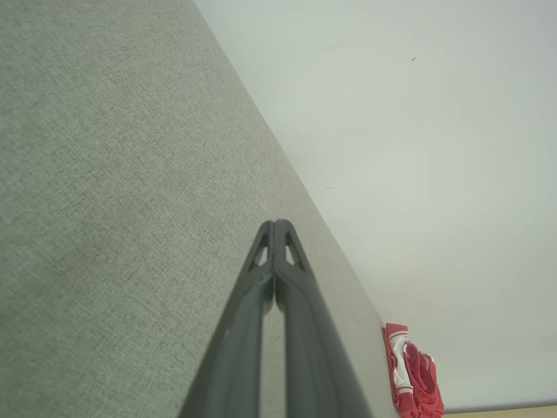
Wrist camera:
how far away is point (220, 229) from the camera in this shot
1. 27 cm 2. 131 cm 3. 77 cm 4. 46 cm
1
how far away is point (466, 75) from the camera in this shot
1. 81 cm 2. 55 cm 3. 119 cm 4. 175 cm
2
how far away is point (422, 375) from the camera in this shot
1. 96 cm 2. 60 cm 3. 38 cm
2
how far away is point (292, 115) from the camera in this shot
1. 62 cm 2. 30 cm
1
how far away is point (58, 236) from the camera in this shot
1. 42 cm 2. 25 cm 3. 15 cm
3
how far away is point (71, 126) from the camera in this shot
1. 173 cm 2. 81 cm 3. 18 cm 4. 38 cm
3
is point (221, 22) further away than 90 cm from cam
1. Yes 2. No
2
